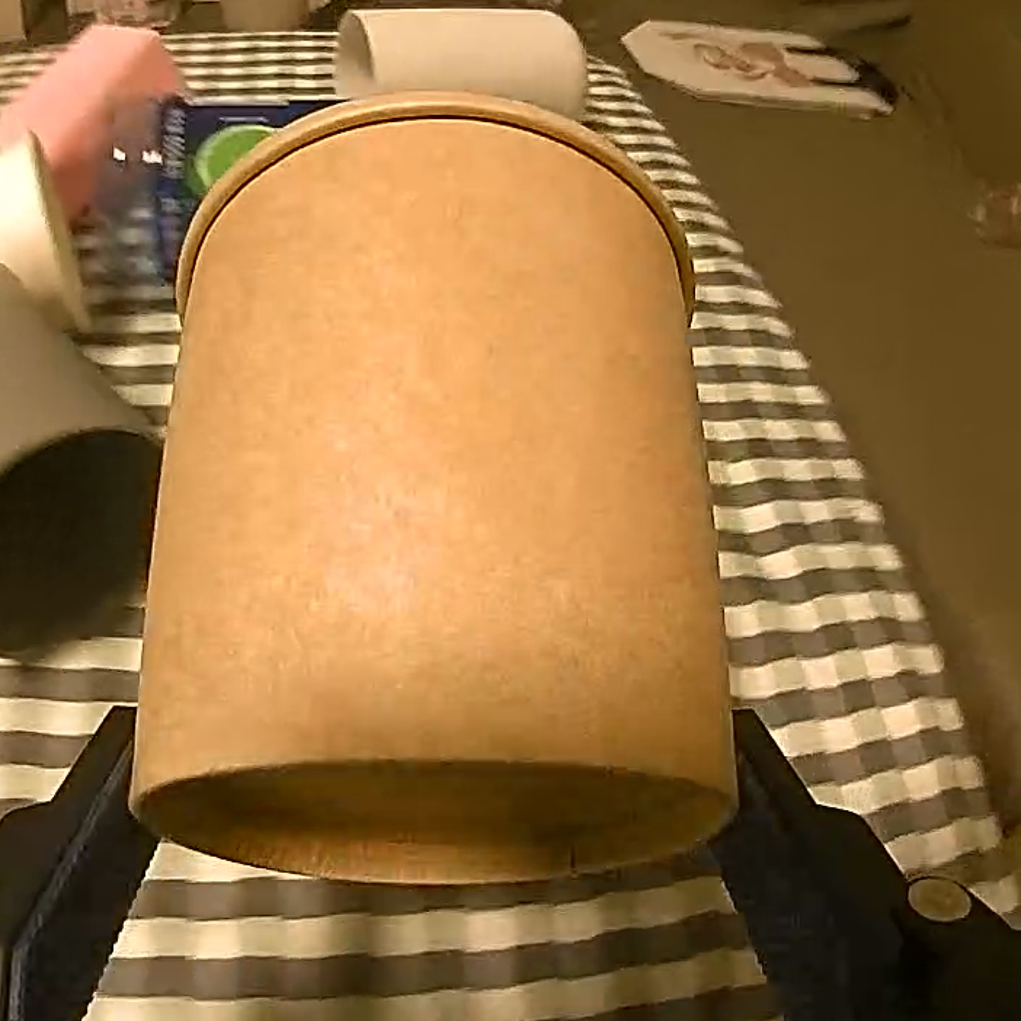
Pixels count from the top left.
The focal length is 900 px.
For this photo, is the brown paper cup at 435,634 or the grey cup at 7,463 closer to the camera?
The brown paper cup.
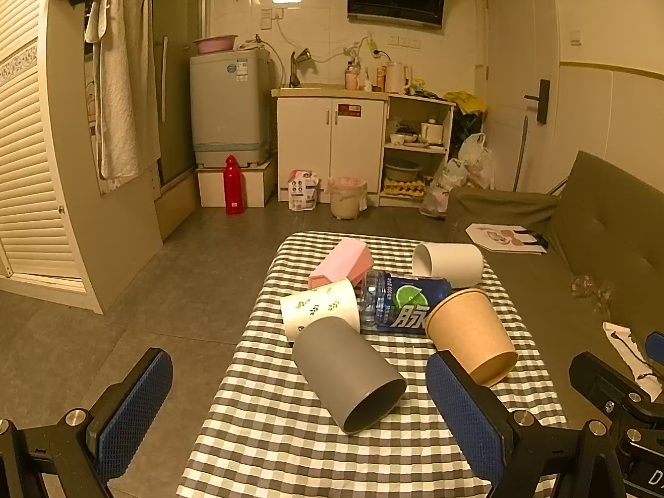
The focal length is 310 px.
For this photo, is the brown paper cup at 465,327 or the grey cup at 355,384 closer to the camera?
The grey cup.
